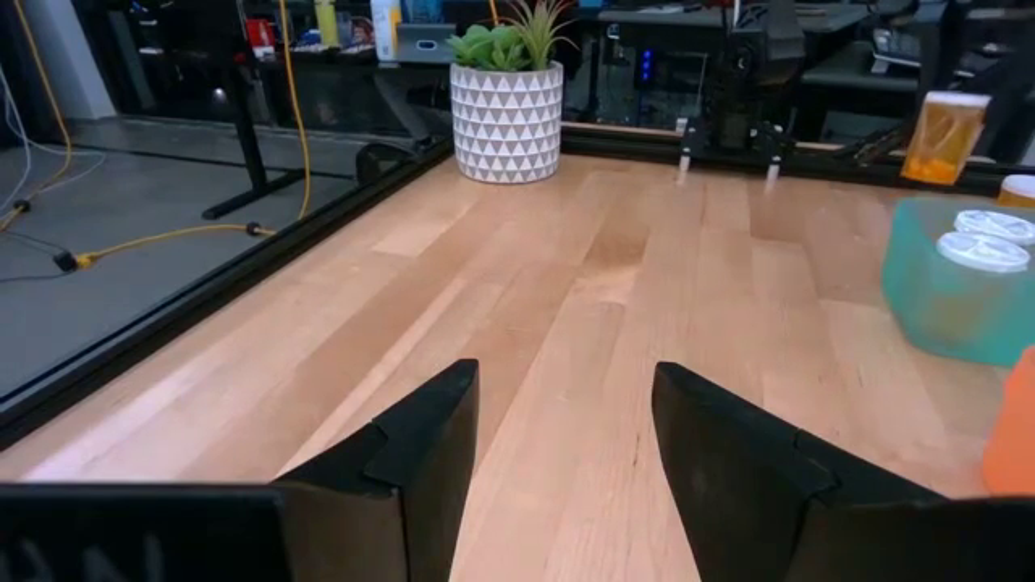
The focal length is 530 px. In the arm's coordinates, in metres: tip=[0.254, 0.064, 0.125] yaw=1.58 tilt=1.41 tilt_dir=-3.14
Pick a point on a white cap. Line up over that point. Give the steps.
White cap: pixel (987, 253)
Spot straight below the gripper: below the image
Error right in the image ~ 0.277 m
Error up in the image ~ 0.206 m
Image right, in the arm's axes = (cos(yaw), sin(yaw)) = (cos(1.58), sin(1.58)) = (-0.009, 1.000)
Image up, in the arm's axes = (-sin(yaw), cos(yaw)) = (-1.000, -0.009)
Move = error right * image right + error up * image up = 0.277 * (-0.009, 1.000) + 0.206 * (-1.000, -0.009) = (-0.208, 0.275) m
Target = tip + move = (0.254, 0.064) + (-0.208, 0.275) = (0.046, 0.339) m
Length of the move = sqrt((-0.208)**2 + 0.275**2) = 0.345 m
Lined up already (within 0.02 m)? 0.345 >= 0.02, so no
